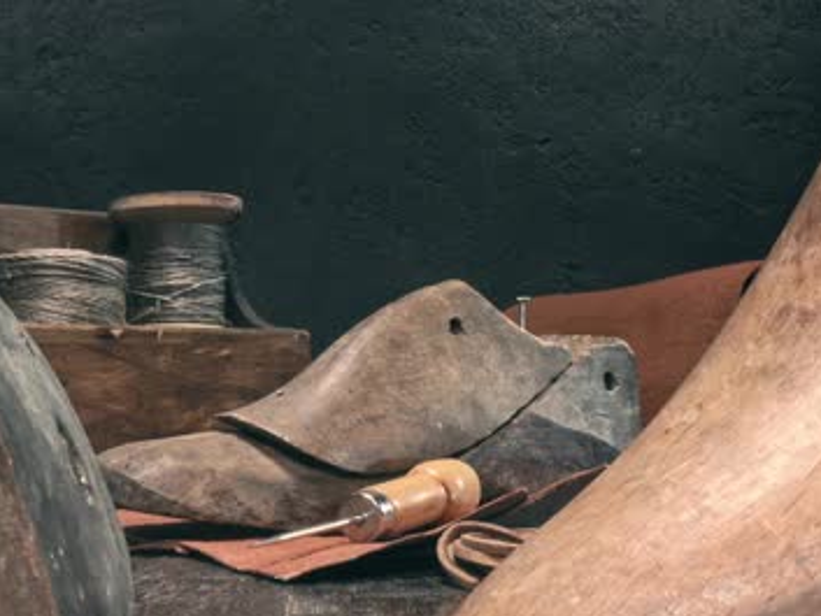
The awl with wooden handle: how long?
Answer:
around 13.9 cm
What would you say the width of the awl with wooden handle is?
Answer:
around 3.2 cm
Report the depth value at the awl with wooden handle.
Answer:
around 109.7 cm
